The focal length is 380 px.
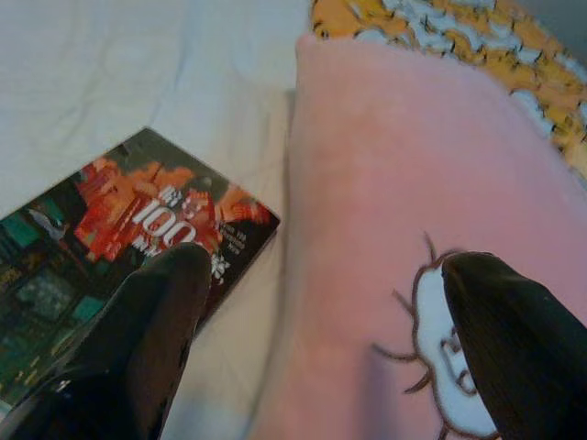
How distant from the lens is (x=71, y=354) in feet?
0.192

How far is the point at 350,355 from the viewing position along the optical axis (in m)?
0.162

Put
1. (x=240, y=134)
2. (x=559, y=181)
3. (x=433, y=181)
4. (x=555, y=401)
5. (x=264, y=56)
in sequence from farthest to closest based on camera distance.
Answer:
(x=264, y=56) > (x=240, y=134) > (x=559, y=181) > (x=433, y=181) > (x=555, y=401)

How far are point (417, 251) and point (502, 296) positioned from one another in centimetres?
11.6

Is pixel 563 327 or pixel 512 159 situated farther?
pixel 512 159

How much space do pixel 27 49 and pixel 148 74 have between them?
100 millimetres

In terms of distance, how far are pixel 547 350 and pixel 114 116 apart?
339 mm

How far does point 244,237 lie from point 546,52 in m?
0.981

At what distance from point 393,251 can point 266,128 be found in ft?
0.764

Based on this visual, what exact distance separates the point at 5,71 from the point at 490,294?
0.386 metres

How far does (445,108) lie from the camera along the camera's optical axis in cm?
27.3

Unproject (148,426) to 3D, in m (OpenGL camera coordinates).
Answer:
(-0.027, -0.037, -0.066)

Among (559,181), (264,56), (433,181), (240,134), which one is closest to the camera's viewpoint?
(433,181)

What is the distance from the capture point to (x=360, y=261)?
0.611 feet

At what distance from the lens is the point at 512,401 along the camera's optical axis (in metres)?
0.072

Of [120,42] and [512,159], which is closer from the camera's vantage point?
[512,159]

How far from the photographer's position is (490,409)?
8.1cm

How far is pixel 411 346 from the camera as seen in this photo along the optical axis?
164 millimetres

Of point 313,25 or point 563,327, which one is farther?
point 313,25

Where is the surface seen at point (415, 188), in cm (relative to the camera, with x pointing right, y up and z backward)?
(6.8, 1.8, -21.3)

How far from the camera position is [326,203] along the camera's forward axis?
0.221 m

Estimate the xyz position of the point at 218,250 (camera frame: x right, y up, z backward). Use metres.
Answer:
(-0.056, -0.022, -0.268)

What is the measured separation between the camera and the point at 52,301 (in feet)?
0.702
